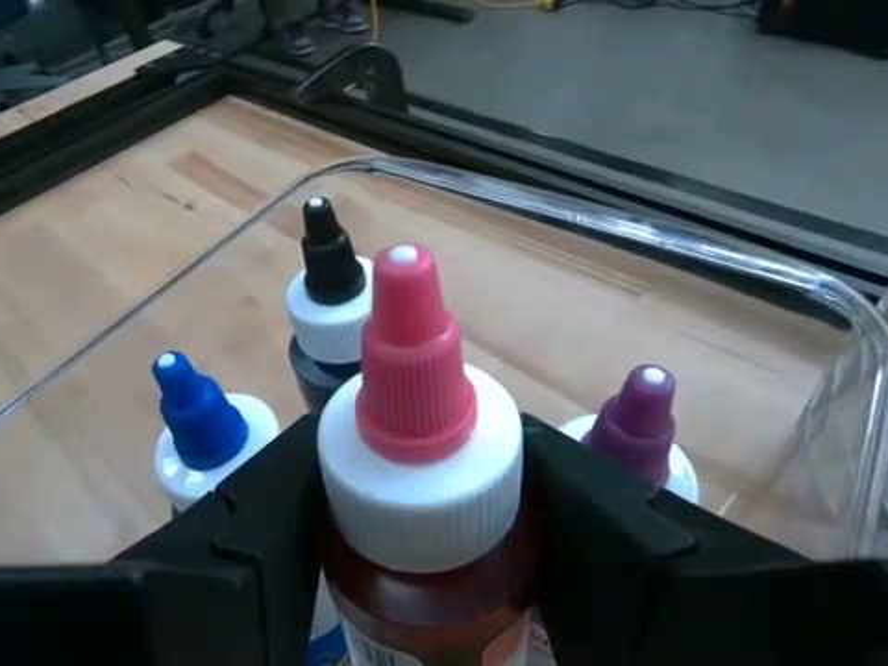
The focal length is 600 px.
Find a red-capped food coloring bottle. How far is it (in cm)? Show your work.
Location: (426, 530)
Edges: (321, 459), (522, 452)
Apparent size = √((522 - 321)² + (459 - 452)²) = 201 px
True size ≈ 2.5 cm
Depth = focal length · true size / apparent size = 600 · 2.5 / 201 = 7.5 cm
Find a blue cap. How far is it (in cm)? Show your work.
Location: (204, 422)
Edges: (168, 351), (223, 460)
Apparent size = √((223 - 168)² + (460 - 351)²) = 122 px
True size ≈ 2.4 cm
Depth = focal length · true size / apparent size = 600 · 2.4 / 122 = 11.8 cm
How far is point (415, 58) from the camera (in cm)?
259.4
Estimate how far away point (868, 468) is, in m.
0.141
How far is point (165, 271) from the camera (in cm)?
33.5
